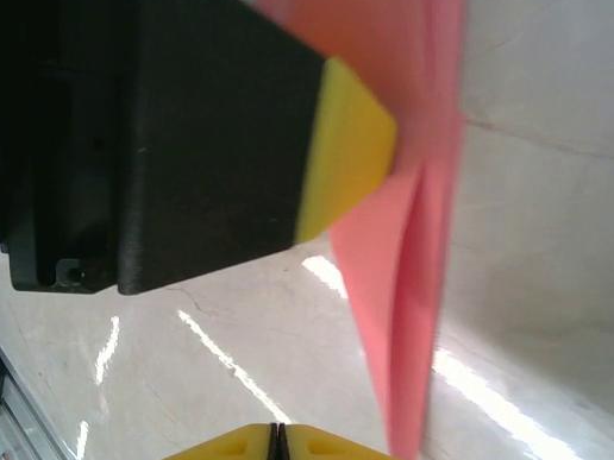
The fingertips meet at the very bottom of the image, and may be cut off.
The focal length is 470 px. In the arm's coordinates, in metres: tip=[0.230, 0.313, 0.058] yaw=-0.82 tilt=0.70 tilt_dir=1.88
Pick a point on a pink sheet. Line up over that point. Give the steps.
Pink sheet: pixel (396, 32)
Where the gripper would land: (384, 368)
Offset right in the picture: about 0.002 m
Offset up in the picture: about 0.087 m
Picture right, in the arm's axes = (cos(yaw), sin(yaw)) = (cos(-0.82), sin(-0.82)) = (0.682, -0.731)
Picture up, in the arm's axes = (-sin(yaw), cos(yaw)) = (0.731, 0.682)
Move = offset right * picture right + offset up * picture up = 0.002 * (0.682, -0.731) + 0.087 * (0.731, 0.682) = (0.065, 0.058) m
Goal = tip + move = (0.230, 0.313) + (0.065, 0.058) = (0.295, 0.371) m
Distance to move = sqrt(0.065^2 + 0.058^2) = 0.087 m
Lined up to begin with (within 0.02 m)? 0.087 >= 0.02, so no
